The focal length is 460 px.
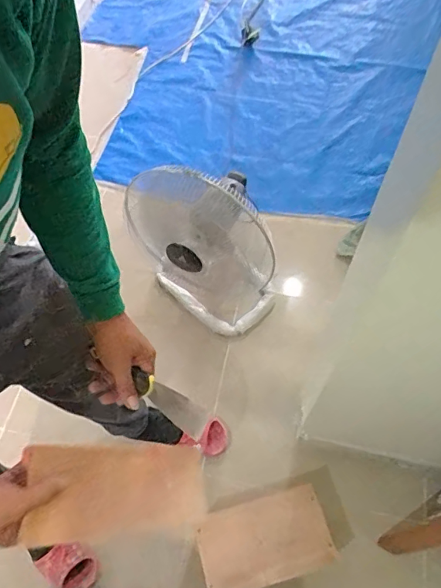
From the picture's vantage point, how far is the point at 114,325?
1.981ft

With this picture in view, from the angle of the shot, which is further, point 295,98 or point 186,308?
point 295,98

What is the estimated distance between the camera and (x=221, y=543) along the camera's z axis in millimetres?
1096

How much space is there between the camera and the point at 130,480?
0.600 meters

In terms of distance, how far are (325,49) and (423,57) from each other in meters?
0.476

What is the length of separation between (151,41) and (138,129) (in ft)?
2.218

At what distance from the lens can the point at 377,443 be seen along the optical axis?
1338 mm

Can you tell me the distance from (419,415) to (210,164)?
4.077 ft

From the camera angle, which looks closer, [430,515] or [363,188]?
[430,515]

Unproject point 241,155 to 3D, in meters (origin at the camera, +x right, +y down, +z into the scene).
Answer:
(0.088, -0.589, 1.945)

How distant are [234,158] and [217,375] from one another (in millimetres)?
954

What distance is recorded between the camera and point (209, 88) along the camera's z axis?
214.3cm

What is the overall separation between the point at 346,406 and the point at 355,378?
9.3cm

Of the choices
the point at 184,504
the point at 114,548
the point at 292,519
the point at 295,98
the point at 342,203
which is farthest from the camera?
the point at 295,98

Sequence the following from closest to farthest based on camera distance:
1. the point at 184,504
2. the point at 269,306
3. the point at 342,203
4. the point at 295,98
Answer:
the point at 184,504, the point at 269,306, the point at 342,203, the point at 295,98

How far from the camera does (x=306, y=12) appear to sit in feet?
8.153

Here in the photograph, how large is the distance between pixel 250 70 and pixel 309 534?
2.043 metres

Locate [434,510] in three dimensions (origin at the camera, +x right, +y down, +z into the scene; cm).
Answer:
(56.2, 56.8, 120.2)

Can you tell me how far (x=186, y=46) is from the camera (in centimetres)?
232.1

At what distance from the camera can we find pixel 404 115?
6.477 ft

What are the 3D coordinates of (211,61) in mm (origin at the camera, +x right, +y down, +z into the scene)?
(-41, -1124, 2221)

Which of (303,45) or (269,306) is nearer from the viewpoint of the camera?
(269,306)

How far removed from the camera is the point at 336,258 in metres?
1.685
